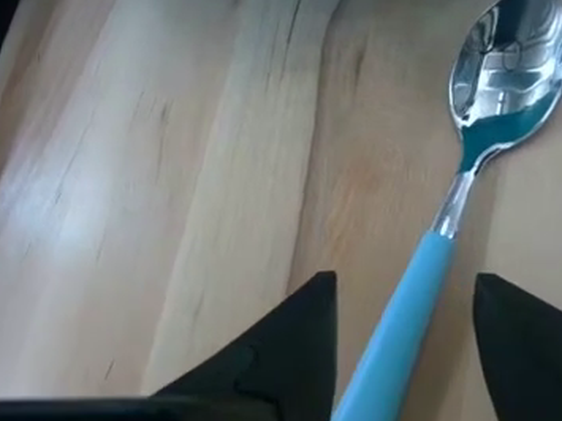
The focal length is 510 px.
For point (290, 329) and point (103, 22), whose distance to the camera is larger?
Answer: Point (103, 22).
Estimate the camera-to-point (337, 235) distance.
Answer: 14.0 cm from the camera.
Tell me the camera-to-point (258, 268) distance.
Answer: 14.7 cm or so.
